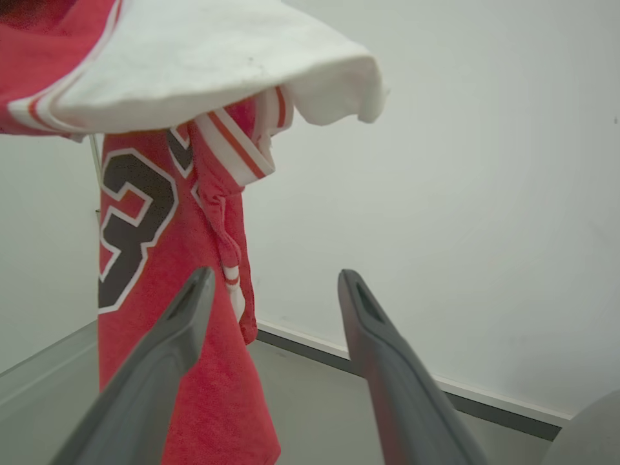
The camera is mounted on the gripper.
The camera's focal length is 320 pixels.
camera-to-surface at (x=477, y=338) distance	0.630 meters
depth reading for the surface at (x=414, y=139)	0.577 meters
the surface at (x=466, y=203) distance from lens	0.572 meters
